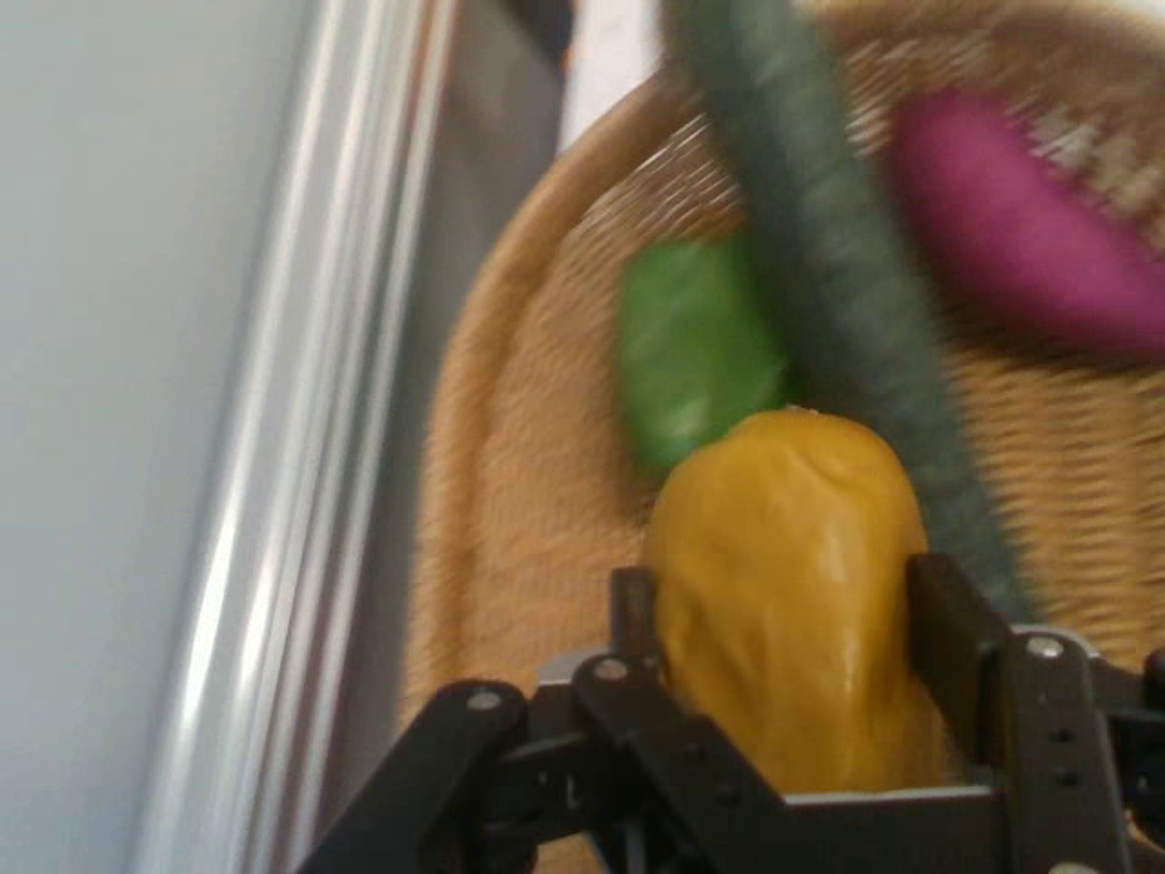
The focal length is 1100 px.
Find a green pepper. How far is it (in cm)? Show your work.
Position in the image: (701, 354)
Endpoints: (620, 372), (770, 320)
Apparent size = √((770 - 620)² + (372 - 320)²) = 159 px
Real size ≈ 4.9 cm
Distance from the camera = focal length × real size / apparent size = 1100 × 4.9 / 159 = 33.9 cm
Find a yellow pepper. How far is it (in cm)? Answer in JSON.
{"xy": [783, 532], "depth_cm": 17.7}
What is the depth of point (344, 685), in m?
0.58
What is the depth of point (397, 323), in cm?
62.0
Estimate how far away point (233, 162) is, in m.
0.60
